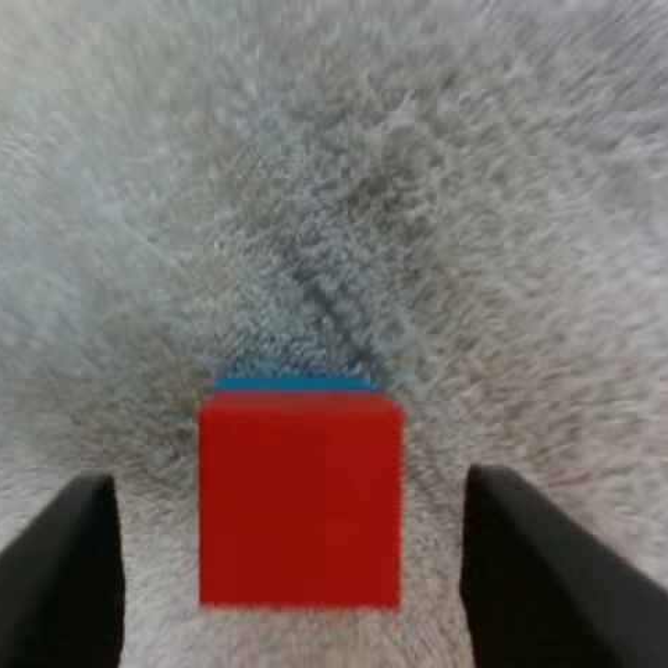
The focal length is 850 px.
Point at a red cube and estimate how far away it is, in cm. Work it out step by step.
Position in the image: (302, 503)
Edges: (199, 492), (401, 492)
Span in the image = 401 − 199 = 202 px
True span ≈ 3.9 cm
Distance = focal length × true span / span in the image = 850 × 3.9 / 202 = 16.4 cm
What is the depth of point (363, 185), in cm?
23.3
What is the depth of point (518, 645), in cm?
10.1
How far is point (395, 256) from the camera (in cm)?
23.4
